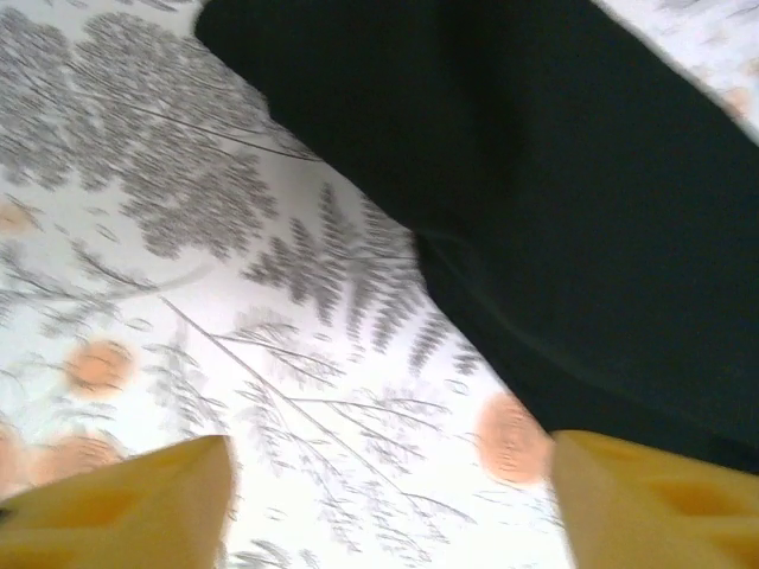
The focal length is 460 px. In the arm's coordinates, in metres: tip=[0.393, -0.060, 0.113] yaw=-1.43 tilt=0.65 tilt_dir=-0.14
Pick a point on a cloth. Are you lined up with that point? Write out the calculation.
Cloth: at (552, 165)
Going straight down, the gripper lands at: (341, 409)
Error right in the picture ≈ 0.072 m
Error up in the picture ≈ 0.089 m
Picture right, in the arm's axes = (cos(yaw), sin(yaw)) = (cos(-1.43), sin(-1.43)) = (0.140, -0.990)
Picture up, in the arm's axes = (-sin(yaw), cos(yaw)) = (0.990, 0.140)
Move = error right * picture right + error up * picture up = 0.072 * (0.140, -0.990) + 0.089 * (0.990, 0.140) = (0.098, -0.059) m
Target = tip + move = (0.393, -0.060) + (0.098, -0.059) = (0.491, -0.119) m
Length of the move = sqrt(0.098^2 + (-0.059)^2) = 0.114 m
Lined up (within 0.02 m)? 0.114 >= 0.02, so no
